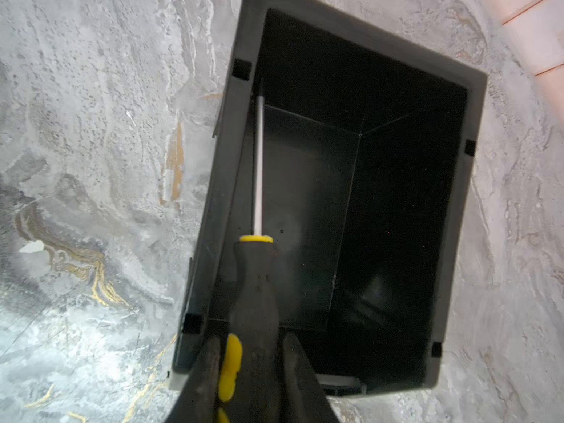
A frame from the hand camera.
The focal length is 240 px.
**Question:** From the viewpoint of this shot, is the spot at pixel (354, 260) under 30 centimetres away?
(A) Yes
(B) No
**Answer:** A

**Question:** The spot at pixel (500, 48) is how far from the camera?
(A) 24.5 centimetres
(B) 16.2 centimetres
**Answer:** A

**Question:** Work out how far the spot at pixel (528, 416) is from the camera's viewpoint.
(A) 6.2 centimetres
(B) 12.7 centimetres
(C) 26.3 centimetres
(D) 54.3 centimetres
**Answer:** C

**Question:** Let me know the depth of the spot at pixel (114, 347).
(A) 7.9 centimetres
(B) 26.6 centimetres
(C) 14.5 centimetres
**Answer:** C

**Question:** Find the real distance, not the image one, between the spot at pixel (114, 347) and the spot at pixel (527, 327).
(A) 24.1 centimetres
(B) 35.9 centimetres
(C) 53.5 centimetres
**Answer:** B

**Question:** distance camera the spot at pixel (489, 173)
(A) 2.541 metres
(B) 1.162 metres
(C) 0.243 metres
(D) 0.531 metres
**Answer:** C

